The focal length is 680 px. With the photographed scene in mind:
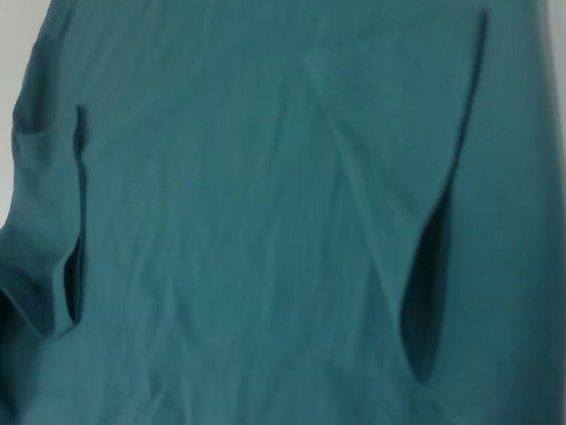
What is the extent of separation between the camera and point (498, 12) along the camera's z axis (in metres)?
0.258

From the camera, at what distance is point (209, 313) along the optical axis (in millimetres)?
336

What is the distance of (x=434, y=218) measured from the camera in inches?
9.83

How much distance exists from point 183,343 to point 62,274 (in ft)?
0.510

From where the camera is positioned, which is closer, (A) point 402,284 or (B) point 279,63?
(A) point 402,284

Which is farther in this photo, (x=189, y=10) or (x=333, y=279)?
(x=189, y=10)

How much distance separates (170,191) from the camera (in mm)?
399

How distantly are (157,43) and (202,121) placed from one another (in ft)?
0.352

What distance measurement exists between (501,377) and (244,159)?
179 millimetres

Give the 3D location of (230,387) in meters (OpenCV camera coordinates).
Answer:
(-0.024, 0.080, 0.309)

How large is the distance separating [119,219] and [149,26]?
0.148 meters

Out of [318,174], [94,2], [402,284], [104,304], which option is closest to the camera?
[402,284]

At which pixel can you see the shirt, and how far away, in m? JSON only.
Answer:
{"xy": [246, 233], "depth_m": 0.333}

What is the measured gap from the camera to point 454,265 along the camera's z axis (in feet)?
0.786

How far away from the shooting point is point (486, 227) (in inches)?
9.26

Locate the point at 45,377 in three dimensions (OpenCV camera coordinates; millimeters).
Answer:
(-158, 110, 451)

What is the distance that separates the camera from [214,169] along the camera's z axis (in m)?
0.370

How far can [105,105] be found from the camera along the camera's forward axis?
0.507 metres
